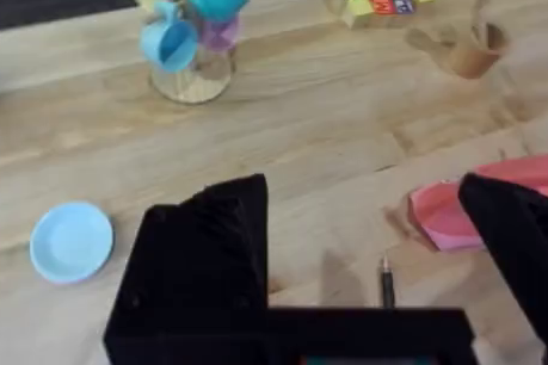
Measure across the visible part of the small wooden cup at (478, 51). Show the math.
True size ~ 5.7 cm
Edge pixels: (461, 34), (491, 65)
Size in the image = sqrt((491 - 461)**2 + (65 - 34)**2) = 43 px
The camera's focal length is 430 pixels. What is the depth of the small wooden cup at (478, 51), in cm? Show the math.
Depth = focal length * true size / size in the image = 430 * 5.7 / 43 = 57.0 cm
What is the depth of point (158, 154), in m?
0.507
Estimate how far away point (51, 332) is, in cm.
42.1
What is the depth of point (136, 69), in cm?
54.7
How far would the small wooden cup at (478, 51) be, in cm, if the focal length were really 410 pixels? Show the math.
Depth = focal length * true size / size in the image = 410 * 5.7 / 43 = 54.3 cm
